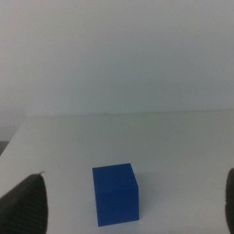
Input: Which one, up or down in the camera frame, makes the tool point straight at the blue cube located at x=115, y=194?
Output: down
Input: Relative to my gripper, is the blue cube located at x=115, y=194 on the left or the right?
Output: left
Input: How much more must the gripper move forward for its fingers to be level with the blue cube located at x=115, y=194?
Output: 17.5 centimetres
